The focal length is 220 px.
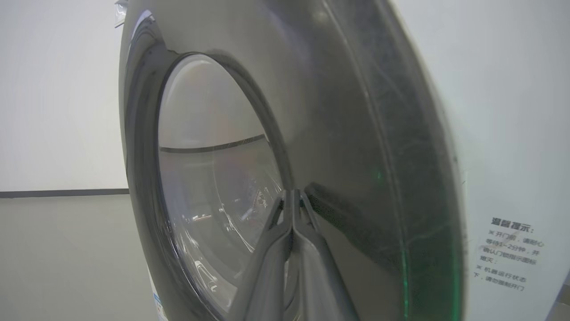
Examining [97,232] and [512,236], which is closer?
[512,236]

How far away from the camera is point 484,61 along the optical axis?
0.109 meters

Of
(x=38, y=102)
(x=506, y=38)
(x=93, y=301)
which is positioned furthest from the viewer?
(x=38, y=102)

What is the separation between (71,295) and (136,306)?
0.208 m

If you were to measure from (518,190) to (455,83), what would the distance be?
64 mm

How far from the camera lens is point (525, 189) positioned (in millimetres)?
107

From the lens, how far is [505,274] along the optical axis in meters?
0.115

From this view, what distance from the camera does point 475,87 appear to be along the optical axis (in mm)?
112

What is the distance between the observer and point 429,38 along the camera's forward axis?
0.393 feet

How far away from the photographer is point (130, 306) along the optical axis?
1.910ft

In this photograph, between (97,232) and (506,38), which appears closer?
(506,38)

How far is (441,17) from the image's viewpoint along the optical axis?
0.378 feet

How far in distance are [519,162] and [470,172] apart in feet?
0.070

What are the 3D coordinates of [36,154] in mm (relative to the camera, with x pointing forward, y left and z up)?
(978, 1160, 20)

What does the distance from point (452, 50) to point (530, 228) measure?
10.2cm

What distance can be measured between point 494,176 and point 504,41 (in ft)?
0.225

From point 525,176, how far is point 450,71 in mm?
66

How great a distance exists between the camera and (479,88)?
11.2cm

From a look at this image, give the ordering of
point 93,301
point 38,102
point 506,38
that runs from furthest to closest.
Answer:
point 38,102, point 93,301, point 506,38

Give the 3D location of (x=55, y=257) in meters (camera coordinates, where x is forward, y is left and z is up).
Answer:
(0.750, 0.821, -0.352)

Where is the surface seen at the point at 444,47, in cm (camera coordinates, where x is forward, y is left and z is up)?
(11.7, -8.7, 6.1)

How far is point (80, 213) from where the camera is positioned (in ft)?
3.417
